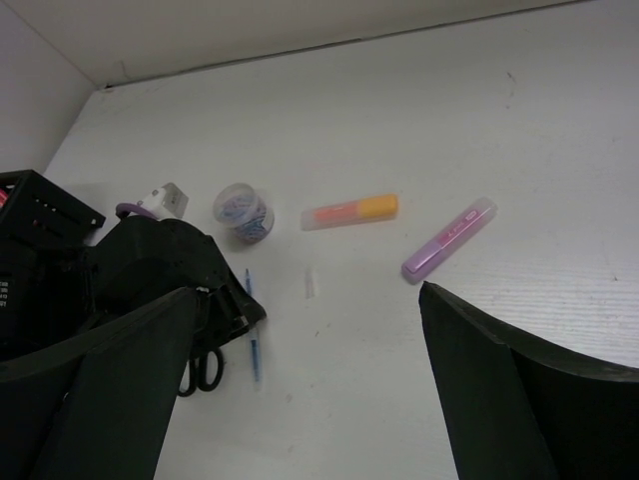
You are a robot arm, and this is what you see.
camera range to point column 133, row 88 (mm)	806
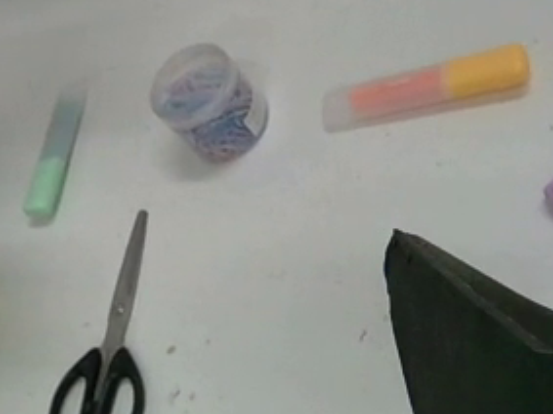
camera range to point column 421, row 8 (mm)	487
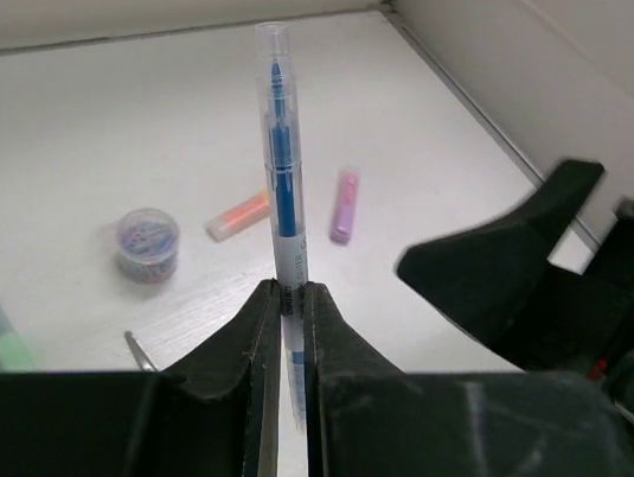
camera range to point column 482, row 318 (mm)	201
